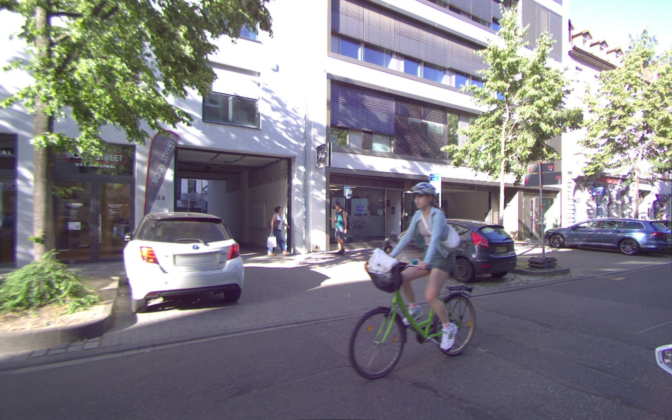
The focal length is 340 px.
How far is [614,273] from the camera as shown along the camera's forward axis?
952 cm

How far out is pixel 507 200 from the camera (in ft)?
67.0

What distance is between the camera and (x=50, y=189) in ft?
18.2

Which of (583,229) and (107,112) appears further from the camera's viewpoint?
(583,229)

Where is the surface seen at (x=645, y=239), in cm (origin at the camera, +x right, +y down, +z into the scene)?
(1227, 104, 1375)

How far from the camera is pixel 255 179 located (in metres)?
17.1

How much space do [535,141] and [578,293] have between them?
5915 millimetres

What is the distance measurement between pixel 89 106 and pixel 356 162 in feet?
31.6

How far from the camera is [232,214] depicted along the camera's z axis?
849 inches

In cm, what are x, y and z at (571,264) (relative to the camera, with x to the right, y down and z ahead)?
(723, 154, 1072)

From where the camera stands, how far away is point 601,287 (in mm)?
7367

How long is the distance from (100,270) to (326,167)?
7.89 metres

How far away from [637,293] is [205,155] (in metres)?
13.9

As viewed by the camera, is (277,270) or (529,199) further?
(529,199)

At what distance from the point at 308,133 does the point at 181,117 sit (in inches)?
256

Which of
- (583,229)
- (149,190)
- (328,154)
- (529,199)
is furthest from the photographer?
(529,199)

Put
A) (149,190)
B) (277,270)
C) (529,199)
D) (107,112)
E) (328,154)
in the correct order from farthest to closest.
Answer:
(529,199) > (328,154) > (149,190) > (277,270) > (107,112)

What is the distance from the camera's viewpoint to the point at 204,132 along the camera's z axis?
11.2 meters

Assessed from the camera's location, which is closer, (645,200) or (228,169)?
(228,169)

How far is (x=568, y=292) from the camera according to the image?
7.03 metres

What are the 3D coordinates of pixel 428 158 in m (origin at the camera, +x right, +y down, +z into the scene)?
(4.24, -2.46, 16.26)

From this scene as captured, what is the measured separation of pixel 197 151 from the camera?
1286 centimetres

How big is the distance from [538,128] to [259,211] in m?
11.7
